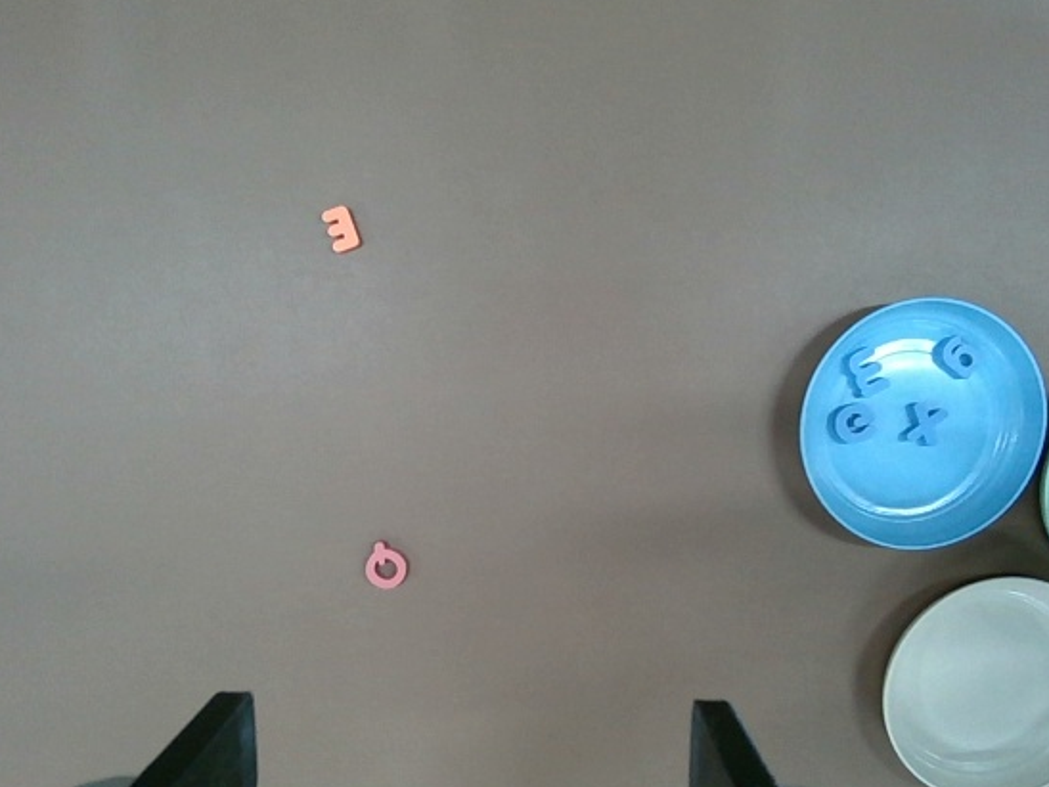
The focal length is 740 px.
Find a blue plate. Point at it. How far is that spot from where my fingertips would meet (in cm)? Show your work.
Where the fingertips would meet: at (474, 735), depth ≈ 16.4 cm
Blue plate: at (925, 403), depth ≈ 59.5 cm
Ahead = object depth - fingertip depth = 59.5 - 16.4 = 43.1 cm
Right of the fingertips ≈ 33.7 cm
Down from the fingertips ≈ -10.4 cm
Total distance = sqrt(ahead^2 + right^2 + down^2) = sqrt(43.1^2 + 33.7^2 + (-10.4)^2) = 55.7 cm
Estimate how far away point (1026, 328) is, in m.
0.595
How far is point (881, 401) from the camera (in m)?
0.594
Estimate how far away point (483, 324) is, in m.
0.582
